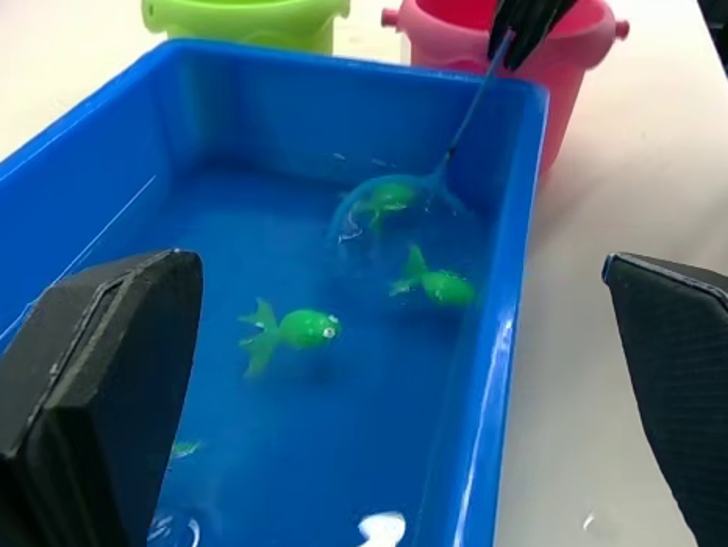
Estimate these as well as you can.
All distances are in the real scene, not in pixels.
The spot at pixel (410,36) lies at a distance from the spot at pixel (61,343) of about 29.0 cm.
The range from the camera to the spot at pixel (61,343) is 6.3 cm.
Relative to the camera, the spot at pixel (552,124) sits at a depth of 31.4 cm.
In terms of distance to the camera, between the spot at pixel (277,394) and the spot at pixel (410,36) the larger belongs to the spot at pixel (410,36).
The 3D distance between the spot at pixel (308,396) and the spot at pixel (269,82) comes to 16.2 cm.
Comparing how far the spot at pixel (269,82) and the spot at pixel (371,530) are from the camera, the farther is the spot at pixel (269,82).
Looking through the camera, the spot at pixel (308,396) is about 22.5 cm away.
